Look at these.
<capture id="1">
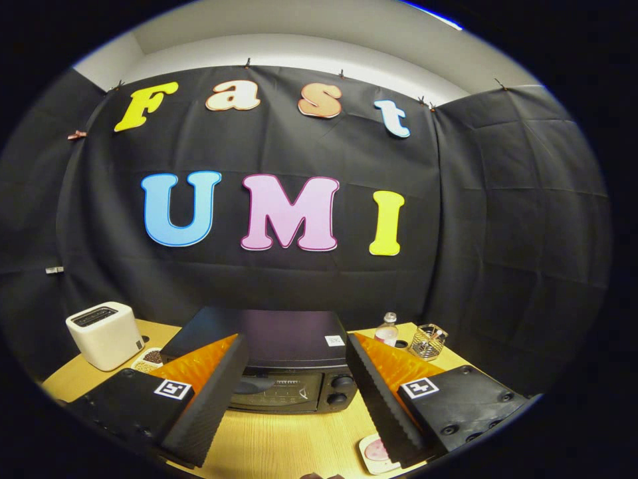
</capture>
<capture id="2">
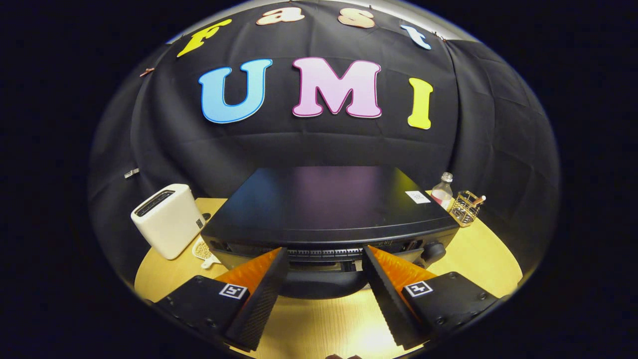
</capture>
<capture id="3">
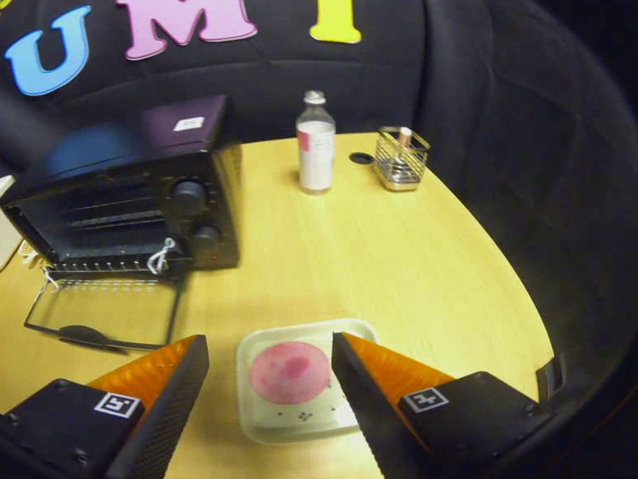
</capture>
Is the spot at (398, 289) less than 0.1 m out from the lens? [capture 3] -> No
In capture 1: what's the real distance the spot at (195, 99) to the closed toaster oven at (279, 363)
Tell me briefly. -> Around 1.126 m, point to point.
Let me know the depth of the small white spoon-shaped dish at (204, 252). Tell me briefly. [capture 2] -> Its depth is about 0.293 m.
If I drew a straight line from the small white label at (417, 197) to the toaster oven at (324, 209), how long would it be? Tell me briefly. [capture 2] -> Around 0.148 m, point to point.
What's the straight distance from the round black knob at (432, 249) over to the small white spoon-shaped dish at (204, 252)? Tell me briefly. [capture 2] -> 0.467 m
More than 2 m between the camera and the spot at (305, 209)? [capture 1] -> No
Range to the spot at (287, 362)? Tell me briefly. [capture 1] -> It's about 0.270 m away.
